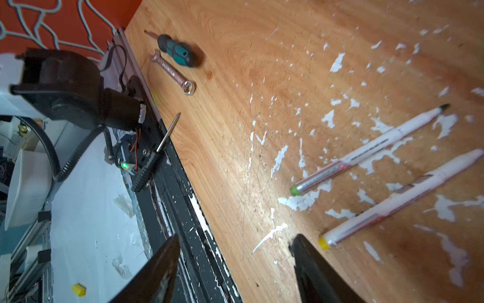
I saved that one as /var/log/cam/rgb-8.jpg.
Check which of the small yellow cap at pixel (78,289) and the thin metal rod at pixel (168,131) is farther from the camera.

the small yellow cap

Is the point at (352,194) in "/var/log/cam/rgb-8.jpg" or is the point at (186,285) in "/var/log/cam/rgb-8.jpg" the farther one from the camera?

the point at (186,285) in "/var/log/cam/rgb-8.jpg"

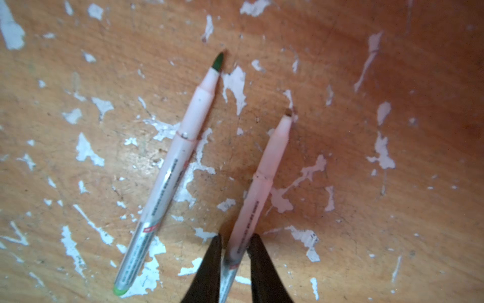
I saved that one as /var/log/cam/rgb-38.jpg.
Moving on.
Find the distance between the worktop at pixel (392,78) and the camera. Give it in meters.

around 0.076 meters

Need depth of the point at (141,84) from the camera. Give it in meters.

around 0.077 meters

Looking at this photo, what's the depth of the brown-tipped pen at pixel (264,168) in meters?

around 0.080 meters

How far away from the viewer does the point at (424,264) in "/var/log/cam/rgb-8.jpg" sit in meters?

around 0.125 meters

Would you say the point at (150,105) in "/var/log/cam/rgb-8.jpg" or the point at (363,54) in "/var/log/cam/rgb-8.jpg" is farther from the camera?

the point at (150,105) in "/var/log/cam/rgb-8.jpg"

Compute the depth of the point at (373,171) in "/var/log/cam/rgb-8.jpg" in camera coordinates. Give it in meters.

around 0.149 meters

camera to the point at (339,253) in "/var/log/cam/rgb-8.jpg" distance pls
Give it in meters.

around 0.151 meters

